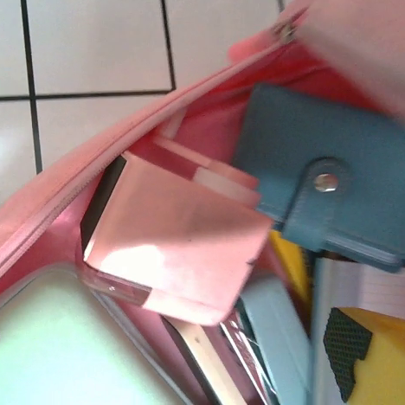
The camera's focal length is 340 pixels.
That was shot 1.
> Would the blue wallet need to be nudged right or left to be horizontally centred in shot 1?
Left
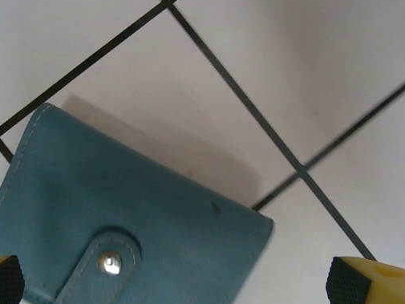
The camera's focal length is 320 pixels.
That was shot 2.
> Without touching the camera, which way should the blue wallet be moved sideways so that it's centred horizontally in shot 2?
Right
